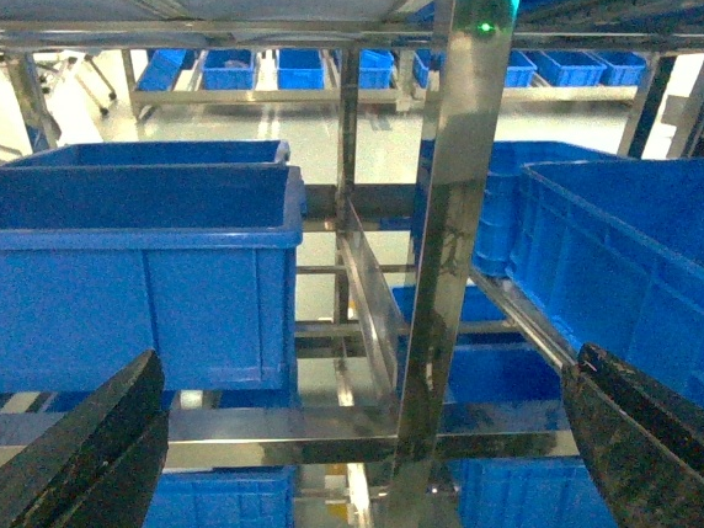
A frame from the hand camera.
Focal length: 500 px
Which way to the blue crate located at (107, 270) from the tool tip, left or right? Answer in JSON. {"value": "left"}
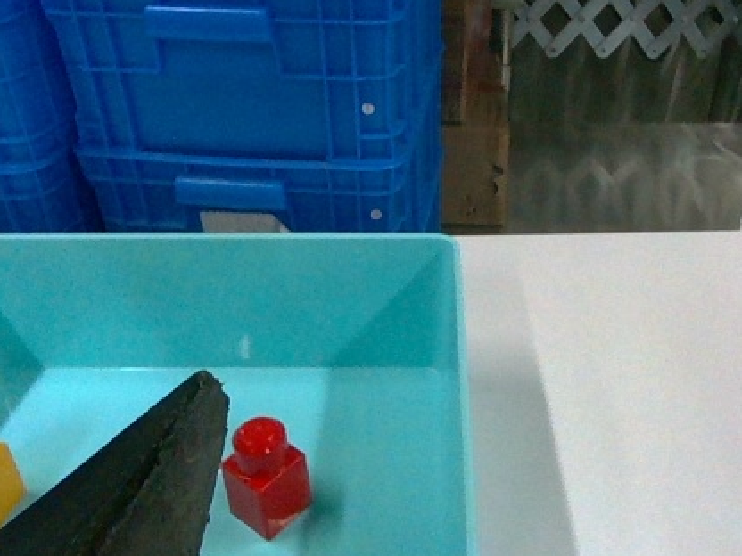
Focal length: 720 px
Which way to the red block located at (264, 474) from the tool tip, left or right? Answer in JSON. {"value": "left"}
